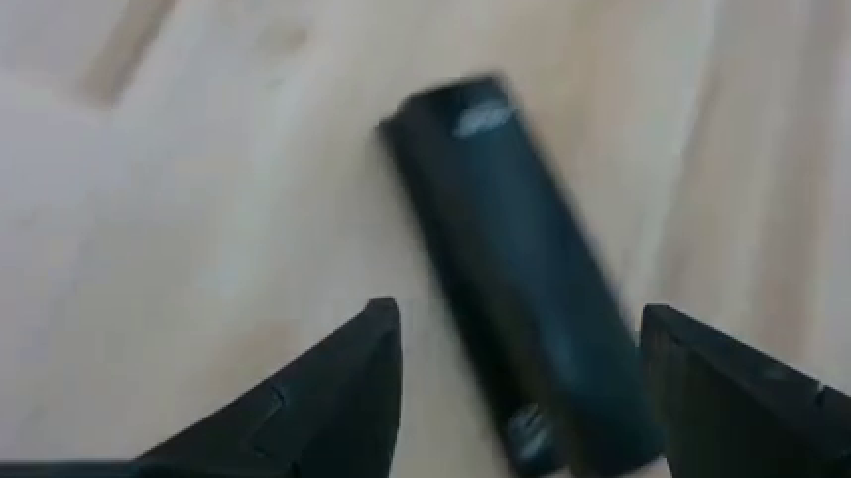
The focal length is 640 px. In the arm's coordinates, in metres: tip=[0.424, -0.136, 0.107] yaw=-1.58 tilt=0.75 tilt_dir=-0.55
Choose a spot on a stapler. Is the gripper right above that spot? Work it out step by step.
Stapler: pixel (508, 284)
Spot straight below the gripper: (374, 359)
Gap right in the image ≈ 0.018 m
Gap up in the image ≈ 0.015 m
Image right, in the arm's axes = (cos(yaw), sin(yaw)) = (cos(-1.58), sin(-1.58)) = (-0.009, -1.000)
Image up, in the arm's axes = (-sin(yaw), cos(yaw)) = (1.000, -0.009)
Move = gap right · image right + gap up · image up = 0.018 · (-0.009, -1.000) + 0.015 · (1.000, -0.009) = (0.015, -0.018) m
New position = tip + move = (0.424, -0.136) + (0.015, -0.018) = (0.439, -0.154) m
Distance to move = √(0.015² + (-0.018)²) = 0.023 m
Lined up (within 0.02 m)? 0.023 ≥ 0.02, so no
